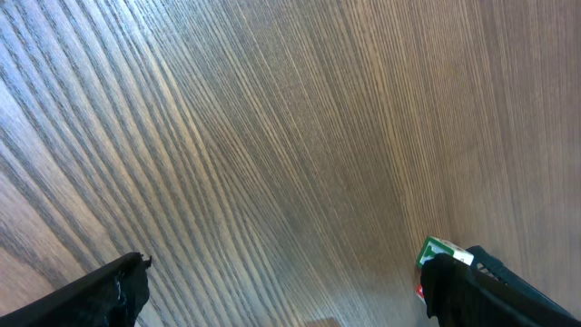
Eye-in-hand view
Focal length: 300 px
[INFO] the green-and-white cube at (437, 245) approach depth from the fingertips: 13.7 cm.
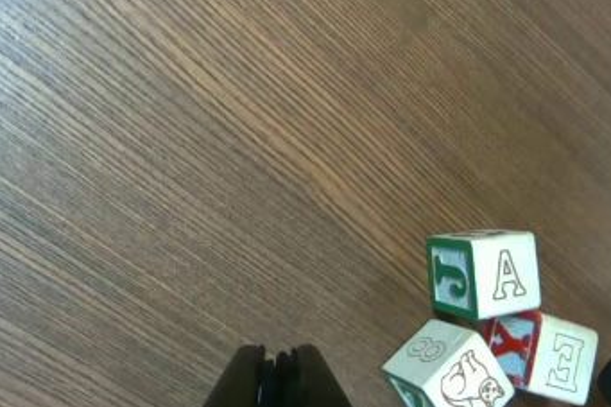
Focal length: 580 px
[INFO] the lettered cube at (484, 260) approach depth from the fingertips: 10.8 cm.
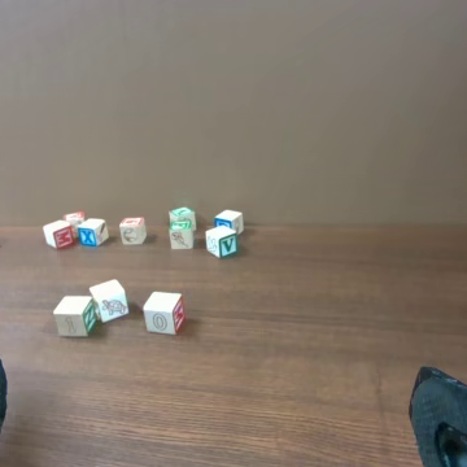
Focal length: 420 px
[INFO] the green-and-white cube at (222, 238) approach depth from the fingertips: 41.7 cm.
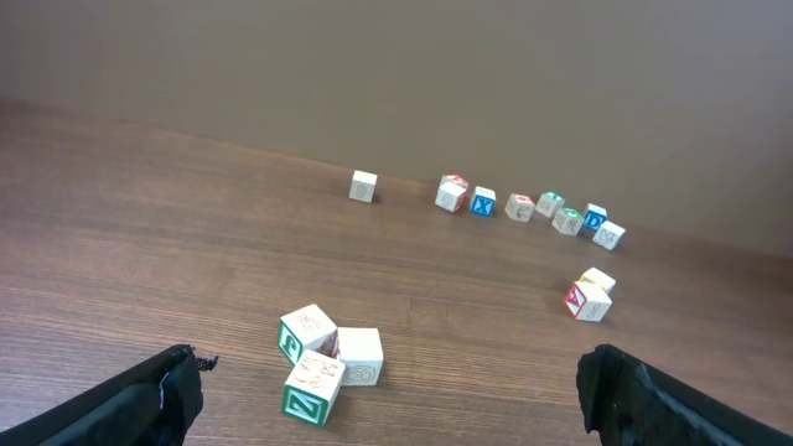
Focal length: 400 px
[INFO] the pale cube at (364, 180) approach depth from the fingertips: 41.9 cm.
